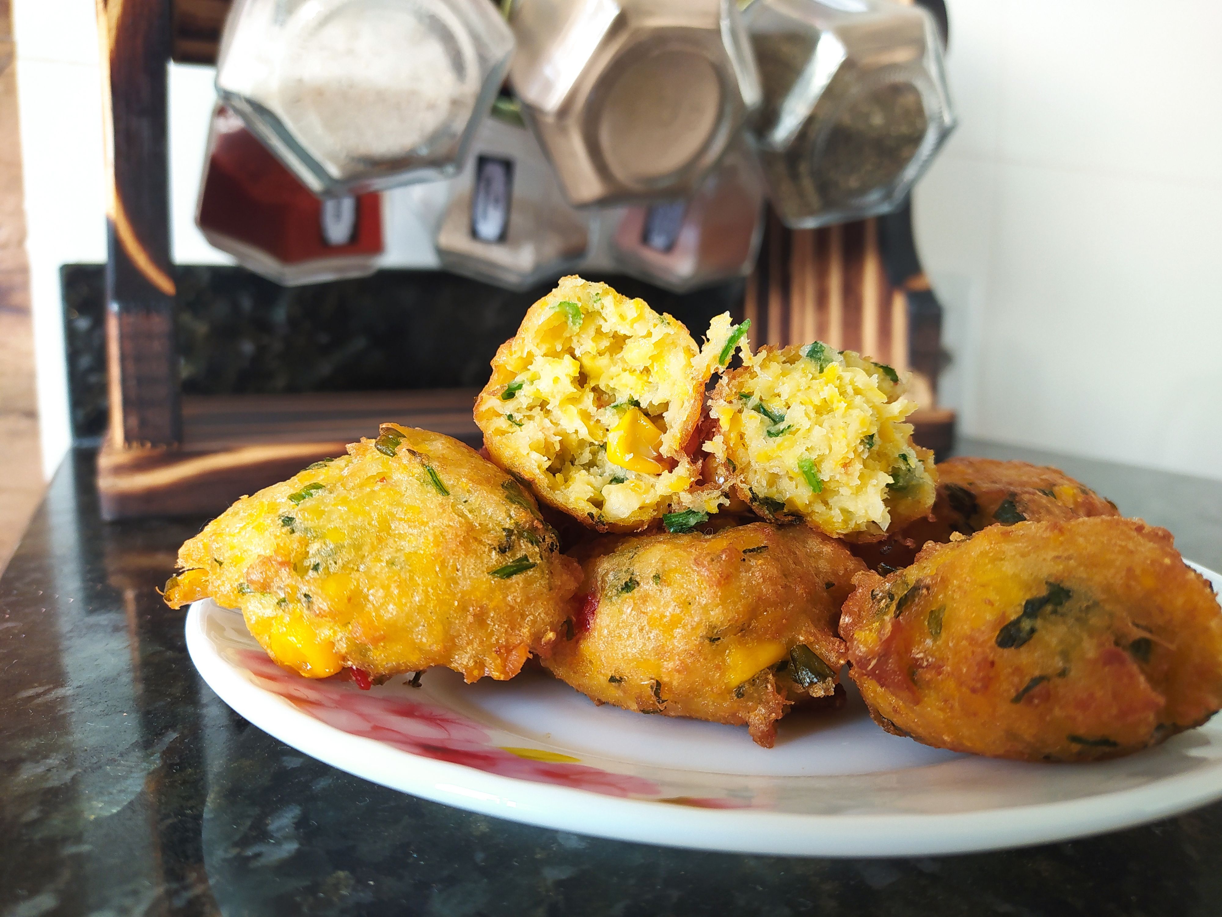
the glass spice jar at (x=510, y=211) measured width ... 54 mm
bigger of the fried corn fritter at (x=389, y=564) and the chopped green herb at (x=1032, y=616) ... the fried corn fritter
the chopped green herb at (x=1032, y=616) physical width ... 4 mm
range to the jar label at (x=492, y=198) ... 408 mm
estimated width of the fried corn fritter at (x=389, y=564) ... 43 mm
